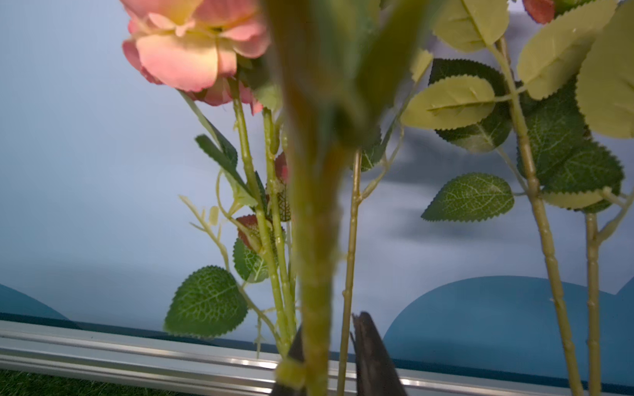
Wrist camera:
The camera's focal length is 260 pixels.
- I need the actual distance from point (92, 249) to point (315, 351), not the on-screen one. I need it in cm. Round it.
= 38
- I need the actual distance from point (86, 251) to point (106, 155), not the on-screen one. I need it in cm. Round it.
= 12
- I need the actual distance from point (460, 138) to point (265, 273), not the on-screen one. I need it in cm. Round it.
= 14
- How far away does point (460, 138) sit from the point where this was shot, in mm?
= 155
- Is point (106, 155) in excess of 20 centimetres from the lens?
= yep
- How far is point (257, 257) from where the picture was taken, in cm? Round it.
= 14
